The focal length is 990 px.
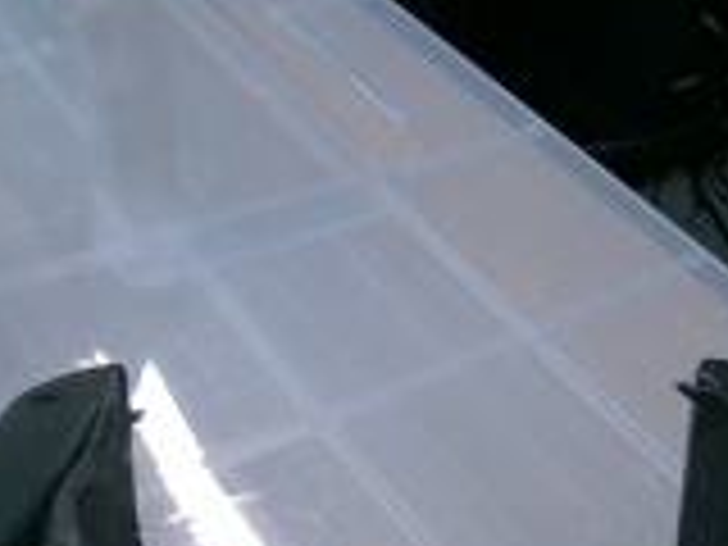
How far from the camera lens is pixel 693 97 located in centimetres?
177.7

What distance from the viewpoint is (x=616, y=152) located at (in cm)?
170.4

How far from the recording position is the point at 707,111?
1823 mm

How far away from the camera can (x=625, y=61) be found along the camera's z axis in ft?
5.445
